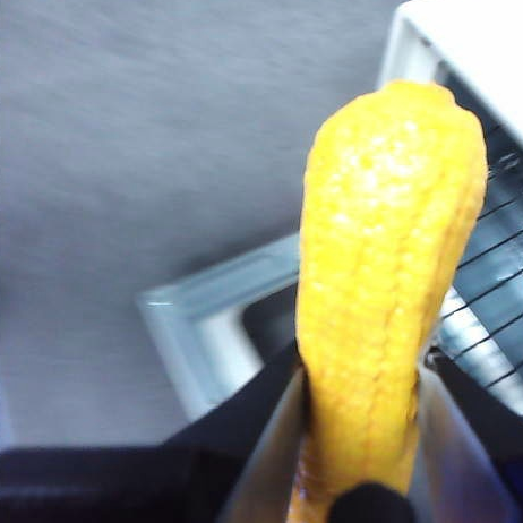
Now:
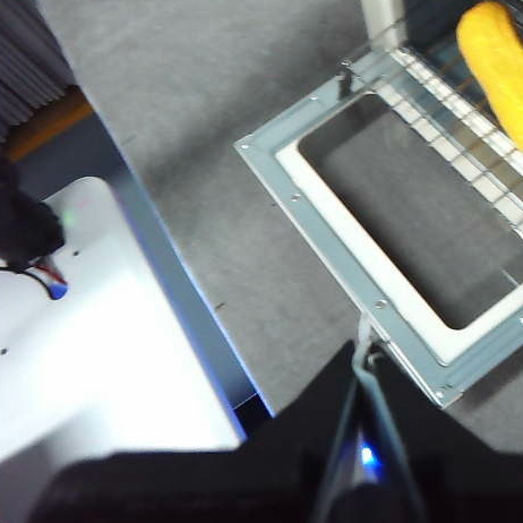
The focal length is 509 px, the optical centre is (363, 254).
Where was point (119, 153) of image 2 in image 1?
out of view
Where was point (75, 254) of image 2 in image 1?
out of view
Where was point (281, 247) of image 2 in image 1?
hidden
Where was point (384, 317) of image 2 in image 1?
out of view
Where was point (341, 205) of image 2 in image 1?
hidden
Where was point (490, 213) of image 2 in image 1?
hidden
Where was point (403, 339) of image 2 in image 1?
out of view
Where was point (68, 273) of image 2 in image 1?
out of view
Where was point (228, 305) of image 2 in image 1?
out of view
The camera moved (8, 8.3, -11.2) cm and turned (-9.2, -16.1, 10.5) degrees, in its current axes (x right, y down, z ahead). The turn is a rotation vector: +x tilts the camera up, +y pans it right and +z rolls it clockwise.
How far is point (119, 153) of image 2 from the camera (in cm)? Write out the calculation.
Same point in image 1: out of view, so can't triangulate
Depth ~ 55.2 cm
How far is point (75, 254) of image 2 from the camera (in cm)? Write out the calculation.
Same point in image 1: out of view, so can't triangulate
Depth ~ 48.7 cm
